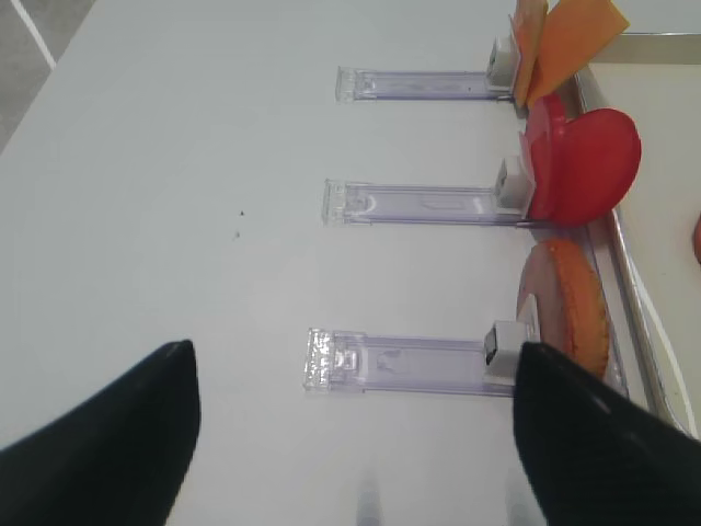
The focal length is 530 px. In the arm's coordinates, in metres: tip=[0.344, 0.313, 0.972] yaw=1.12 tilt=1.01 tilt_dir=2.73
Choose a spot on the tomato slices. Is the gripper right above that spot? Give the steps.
Tomato slices: pixel (579, 163)
Where the gripper would land: (380, 520)
Gap right in the image: about 0.142 m
Gap up in the image: about 0.200 m
Image right, in the arm's axes = (cos(yaw), sin(yaw)) = (cos(1.12), sin(1.12)) = (0.436, 0.900)
Image up, in the arm's axes = (-sin(yaw), cos(yaw)) = (-0.900, 0.436)
Move = gap right * image right + gap up * image up = 0.142 * (0.436, 0.900) + 0.200 * (-0.900, 0.436) = (-0.118, 0.215) m
Goal = tip + move = (0.344, 0.313) + (-0.118, 0.215) = (0.226, 0.528) m
Distance to move = sqrt((-0.118)^2 + 0.215^2) = 0.245 m
Lined up (within 0.02 m)? 0.245 >= 0.02, so no
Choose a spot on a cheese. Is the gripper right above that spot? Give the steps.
Cheese: pixel (564, 37)
Where the gripper would land: (380, 520)
Gap right in the image: about 0.155 m
Gap up in the image: about 0.313 m
Image right, in the arm's axes = (cos(yaw), sin(yaw)) = (cos(1.12), sin(1.12)) = (0.436, 0.900)
Image up, in the arm's axes = (-sin(yaw), cos(yaw)) = (-0.900, 0.436)
Move = gap right * image right + gap up * image up = 0.155 * (0.436, 0.900) + 0.313 * (-0.900, 0.436) = (-0.214, 0.276) m
Goal = tip + move = (0.344, 0.313) + (-0.214, 0.276) = (0.130, 0.589) m
Distance to move = sqrt((-0.214)^2 + 0.276^2) = 0.349 m
Lined up (within 0.02 m)? 0.349 >= 0.02, so no
